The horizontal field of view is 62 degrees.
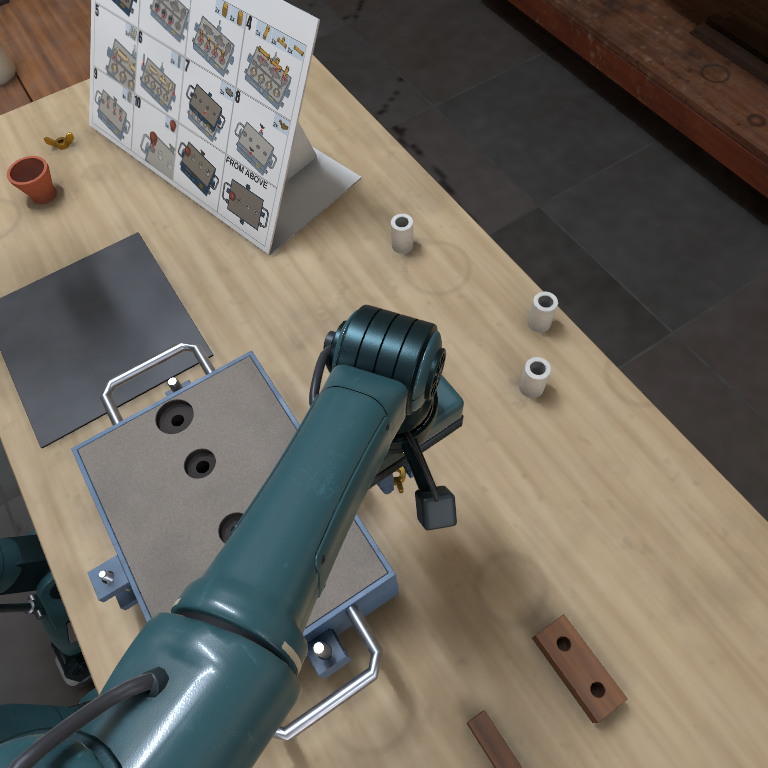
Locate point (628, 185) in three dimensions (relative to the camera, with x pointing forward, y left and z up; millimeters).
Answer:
(1993, -765, 621)

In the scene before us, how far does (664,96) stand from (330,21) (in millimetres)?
1310

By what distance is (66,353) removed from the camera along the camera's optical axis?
824mm

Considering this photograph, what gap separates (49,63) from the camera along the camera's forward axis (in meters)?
1.182

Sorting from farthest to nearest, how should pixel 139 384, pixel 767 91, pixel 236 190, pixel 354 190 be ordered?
pixel 767 91 > pixel 354 190 > pixel 236 190 > pixel 139 384

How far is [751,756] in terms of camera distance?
0.587 m

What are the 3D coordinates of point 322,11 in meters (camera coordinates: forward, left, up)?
(2.490, 0.240, 1.456)

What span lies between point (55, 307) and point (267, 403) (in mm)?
392

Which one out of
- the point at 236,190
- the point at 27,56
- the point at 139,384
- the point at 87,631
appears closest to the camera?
the point at 87,631

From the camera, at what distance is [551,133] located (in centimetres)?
211.6

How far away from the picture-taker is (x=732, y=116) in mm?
1760

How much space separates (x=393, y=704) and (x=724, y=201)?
1891mm

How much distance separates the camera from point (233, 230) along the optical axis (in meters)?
0.916

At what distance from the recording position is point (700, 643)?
2.078 ft

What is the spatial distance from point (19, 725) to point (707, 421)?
1541 millimetres

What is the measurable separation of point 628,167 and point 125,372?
1830 mm

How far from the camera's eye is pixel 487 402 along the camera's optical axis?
0.769 metres

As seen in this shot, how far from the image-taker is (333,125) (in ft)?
3.320

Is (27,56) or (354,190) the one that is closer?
(354,190)

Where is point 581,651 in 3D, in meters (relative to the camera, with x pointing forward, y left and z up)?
(0.613, -0.190, -0.257)

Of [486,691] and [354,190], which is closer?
[486,691]

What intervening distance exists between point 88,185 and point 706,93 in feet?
5.527

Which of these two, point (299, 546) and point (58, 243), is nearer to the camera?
point (299, 546)
